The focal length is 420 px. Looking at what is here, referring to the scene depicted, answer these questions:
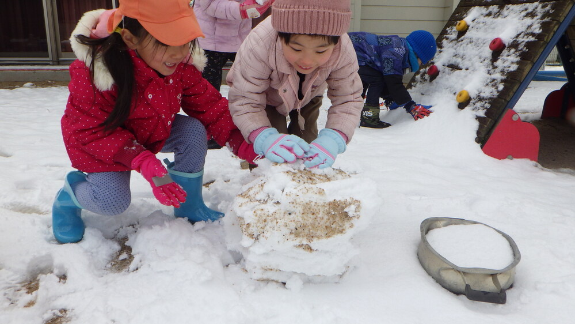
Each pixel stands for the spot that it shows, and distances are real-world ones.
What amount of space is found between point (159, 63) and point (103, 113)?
248 millimetres

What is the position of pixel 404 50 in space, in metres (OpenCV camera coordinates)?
(0.96, -0.91, 3.47)

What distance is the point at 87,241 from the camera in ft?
4.84

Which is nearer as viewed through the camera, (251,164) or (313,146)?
(313,146)

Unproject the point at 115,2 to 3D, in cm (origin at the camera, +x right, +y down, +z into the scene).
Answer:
(-234, -218, 579)

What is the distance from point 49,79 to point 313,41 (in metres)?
5.12

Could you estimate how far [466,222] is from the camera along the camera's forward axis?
1570 mm

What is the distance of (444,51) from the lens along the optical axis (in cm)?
343

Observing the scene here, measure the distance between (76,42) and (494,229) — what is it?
1551mm

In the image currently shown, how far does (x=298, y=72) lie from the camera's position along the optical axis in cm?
167

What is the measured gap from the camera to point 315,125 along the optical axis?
225 cm

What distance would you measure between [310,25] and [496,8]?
2.37m

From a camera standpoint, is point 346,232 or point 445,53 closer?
point 346,232

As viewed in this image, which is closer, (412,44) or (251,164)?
(251,164)

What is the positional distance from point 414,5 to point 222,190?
5510 millimetres

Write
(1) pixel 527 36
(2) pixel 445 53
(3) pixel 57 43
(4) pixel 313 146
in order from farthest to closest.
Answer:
(3) pixel 57 43 → (2) pixel 445 53 → (1) pixel 527 36 → (4) pixel 313 146

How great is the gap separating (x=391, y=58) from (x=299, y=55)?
218 centimetres

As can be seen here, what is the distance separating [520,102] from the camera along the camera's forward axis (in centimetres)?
480

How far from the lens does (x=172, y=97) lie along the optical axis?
158 centimetres

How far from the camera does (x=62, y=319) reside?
1147mm

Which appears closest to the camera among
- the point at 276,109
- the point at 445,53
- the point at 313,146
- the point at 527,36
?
the point at 313,146

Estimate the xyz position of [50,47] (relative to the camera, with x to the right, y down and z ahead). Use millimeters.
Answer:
(-3196, -1543, 5719)

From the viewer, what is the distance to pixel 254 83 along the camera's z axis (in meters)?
1.65
